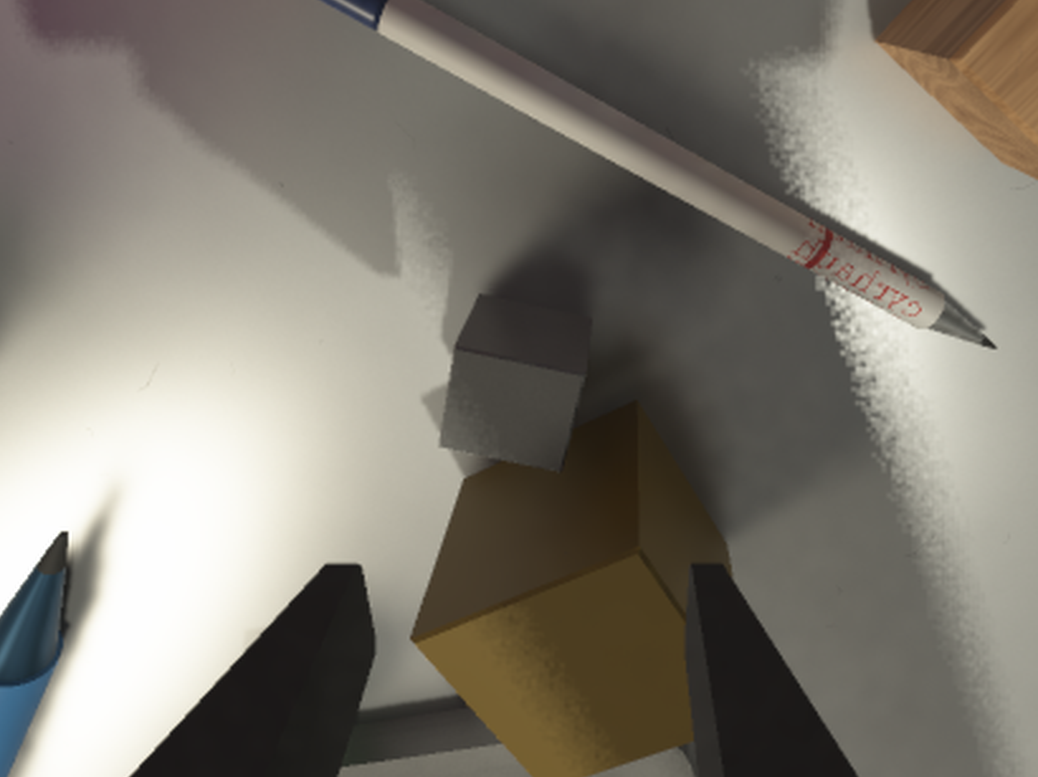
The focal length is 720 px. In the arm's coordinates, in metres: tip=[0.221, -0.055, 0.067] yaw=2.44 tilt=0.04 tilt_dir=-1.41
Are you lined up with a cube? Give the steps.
Cube: pixel (573, 601)
Going straight down, the gripper lands at: (554, 439)
Offset right in the picture ~ 0.004 m
Offset up in the picture ~ -0.016 m
Picture right, in the arm's axes = (cos(yaw), sin(yaw)) = (cos(2.44), sin(2.44)) = (-0.764, 0.645)
Picture up, in the arm's axes = (-sin(yaw), cos(yaw)) = (-0.645, -0.764)
Move = offset right * picture right + offset up * picture up = 0.004 * (-0.764, 0.645) + (-0.016) * (-0.645, -0.764) = (0.007, 0.015) m
Goal = tip + move = (0.221, -0.055) + (0.007, 0.015) = (0.228, -0.040) m
Length of the move = sqrt(0.007**2 + 0.015**2) = 0.017 m
Lined up (within 0.02 m)? 0.017 < 0.02, so yes
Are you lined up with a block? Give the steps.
Block: pixel (515, 383)
Going straight down, the gripper lands at: (554, 439)
Offset right in the picture ~ -0.007 m
Offset up in the picture ~ 0.011 m
Picture right, in the arm's axes = (cos(yaw), sin(yaw)) = (cos(2.44), sin(2.44)) = (-0.764, 0.645)
Picture up, in the arm's axes = (-sin(yaw), cos(yaw)) = (-0.645, -0.764)
Move = offset right * picture right + offset up * picture up = -0.007 * (-0.764, 0.645) + 0.011 * (-0.645, -0.764) = (-0.002, -0.013) m
Goal = tip + move = (0.221, -0.055) + (-0.002, -0.013) = (0.219, -0.068) m
Length of the move = sqrt((-0.002)**2 + (-0.013)**2) = 0.013 m
Lined up (within 0.02 m)? 0.013 < 0.02, so yes
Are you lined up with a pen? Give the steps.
Pen: pixel (626, 142)
Going straight down, the gripper lands at: (554, 439)
Offset right in the picture ~ 0.012 m
Offset up in the picture ~ 0.049 m
Picture right, in the arm's axes = (cos(yaw), sin(yaw)) = (cos(2.44), sin(2.44)) = (-0.764, 0.645)
Picture up, in the arm's axes = (-sin(yaw), cos(yaw)) = (-0.645, -0.764)
Move = offset right * picture right + offset up * picture up = 0.012 * (-0.764, 0.645) + 0.049 * (-0.645, -0.764) = (-0.041, -0.030) m
Goal = tip + move = (0.221, -0.055) + (-0.041, -0.030) = (0.180, -0.085) m
Length of the move = sqrt((-0.041)**2 + (-0.030)**2) = 0.051 m
Lined up (within 0.02 m)? 0.051 >= 0.02, so no
